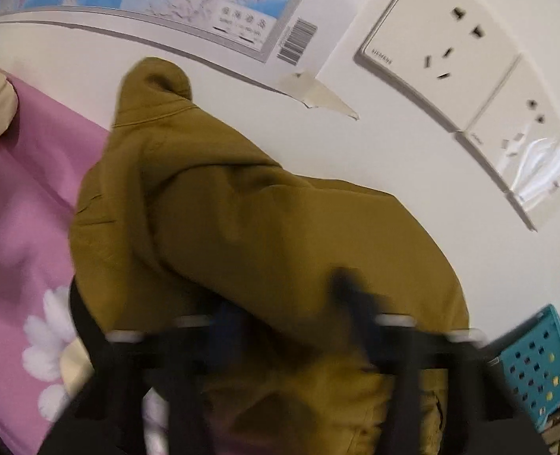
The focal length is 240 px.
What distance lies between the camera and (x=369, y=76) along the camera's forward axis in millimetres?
127

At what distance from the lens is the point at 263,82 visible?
0.474ft

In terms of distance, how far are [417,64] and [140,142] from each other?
0.554 ft

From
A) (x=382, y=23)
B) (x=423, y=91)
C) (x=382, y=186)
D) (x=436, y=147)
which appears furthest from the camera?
(x=382, y=186)

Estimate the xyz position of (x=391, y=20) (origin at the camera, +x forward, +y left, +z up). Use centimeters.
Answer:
(9.6, -6.7, 12.7)

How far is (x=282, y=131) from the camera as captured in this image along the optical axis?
16.8cm

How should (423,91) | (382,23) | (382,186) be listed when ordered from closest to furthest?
(382,23) < (423,91) < (382,186)

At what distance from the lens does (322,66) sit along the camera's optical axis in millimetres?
130

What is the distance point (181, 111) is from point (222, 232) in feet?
0.22

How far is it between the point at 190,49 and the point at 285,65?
7.3cm

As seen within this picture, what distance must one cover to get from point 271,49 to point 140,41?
114mm

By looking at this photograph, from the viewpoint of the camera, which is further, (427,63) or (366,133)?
(366,133)

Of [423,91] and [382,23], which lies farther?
[423,91]

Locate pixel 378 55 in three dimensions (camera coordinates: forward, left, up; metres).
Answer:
(0.115, -0.061, 0.108)

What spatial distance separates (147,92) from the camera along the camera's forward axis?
10.0cm

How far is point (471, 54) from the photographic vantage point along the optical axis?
0.09 m

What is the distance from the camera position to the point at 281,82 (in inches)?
5.62

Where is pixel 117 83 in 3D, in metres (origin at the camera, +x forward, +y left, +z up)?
(0.156, 0.152, 0.128)

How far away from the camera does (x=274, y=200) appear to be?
0.325 ft

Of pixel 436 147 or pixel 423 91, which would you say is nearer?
pixel 423 91

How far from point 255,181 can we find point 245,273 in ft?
0.13

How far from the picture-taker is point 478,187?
15.6 cm

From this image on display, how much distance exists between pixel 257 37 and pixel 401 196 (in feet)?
0.54
